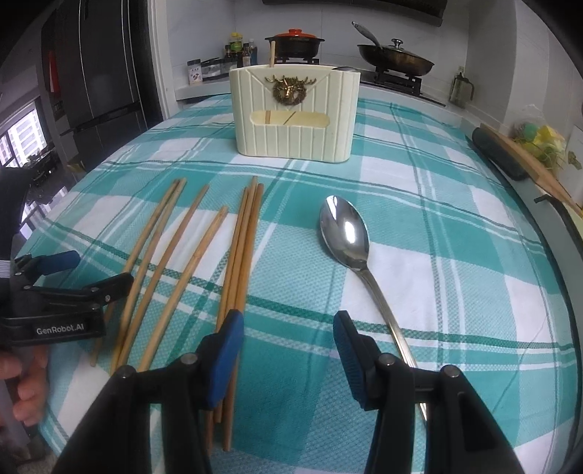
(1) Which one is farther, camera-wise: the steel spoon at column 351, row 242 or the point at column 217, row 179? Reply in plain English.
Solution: The point at column 217, row 179 is deeper.
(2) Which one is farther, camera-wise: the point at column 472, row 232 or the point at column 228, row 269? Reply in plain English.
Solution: The point at column 472, row 232 is deeper.
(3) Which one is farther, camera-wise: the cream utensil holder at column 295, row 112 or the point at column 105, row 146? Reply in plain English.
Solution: The point at column 105, row 146 is deeper.
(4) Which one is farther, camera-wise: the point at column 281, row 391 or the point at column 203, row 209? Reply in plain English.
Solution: The point at column 203, row 209 is deeper.
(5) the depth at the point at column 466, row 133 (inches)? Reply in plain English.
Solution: The depth is 19.0 in.
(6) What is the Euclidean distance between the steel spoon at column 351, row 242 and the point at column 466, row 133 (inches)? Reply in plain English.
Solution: I'd say 25.9 in.
